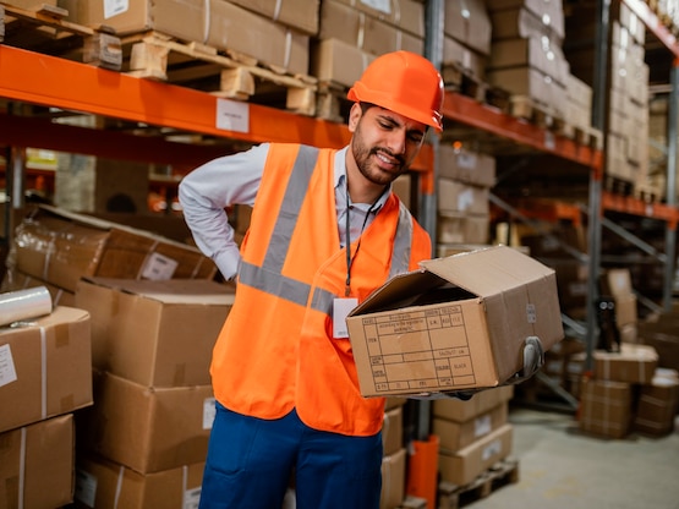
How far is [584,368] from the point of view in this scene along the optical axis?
682 centimetres

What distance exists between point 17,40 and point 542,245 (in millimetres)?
6664

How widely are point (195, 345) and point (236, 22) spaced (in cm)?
143

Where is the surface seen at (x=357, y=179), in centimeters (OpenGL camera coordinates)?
(7, 27, -237)

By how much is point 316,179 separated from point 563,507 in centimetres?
333

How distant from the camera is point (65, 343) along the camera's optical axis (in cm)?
241

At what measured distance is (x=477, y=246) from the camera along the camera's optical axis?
4701 mm

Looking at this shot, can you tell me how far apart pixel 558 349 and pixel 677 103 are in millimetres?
4409

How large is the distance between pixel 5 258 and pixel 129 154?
1118mm

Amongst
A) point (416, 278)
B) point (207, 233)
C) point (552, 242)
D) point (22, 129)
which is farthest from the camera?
point (552, 242)

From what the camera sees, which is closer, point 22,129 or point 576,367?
point 22,129

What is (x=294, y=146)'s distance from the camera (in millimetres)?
2346

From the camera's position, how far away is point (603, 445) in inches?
233

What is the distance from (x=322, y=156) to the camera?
2376mm

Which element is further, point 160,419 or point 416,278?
point 160,419

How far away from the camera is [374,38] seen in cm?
370

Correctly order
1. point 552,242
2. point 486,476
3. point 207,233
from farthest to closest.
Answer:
1. point 552,242
2. point 486,476
3. point 207,233

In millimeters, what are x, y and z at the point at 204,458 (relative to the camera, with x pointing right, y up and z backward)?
(-592, -896, -2840)

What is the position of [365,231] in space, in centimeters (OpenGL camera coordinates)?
(9, 8, -232)

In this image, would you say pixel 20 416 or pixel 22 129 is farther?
pixel 22 129

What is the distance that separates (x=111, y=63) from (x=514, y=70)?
360 cm

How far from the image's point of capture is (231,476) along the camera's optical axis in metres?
2.12

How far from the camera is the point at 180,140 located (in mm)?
5248
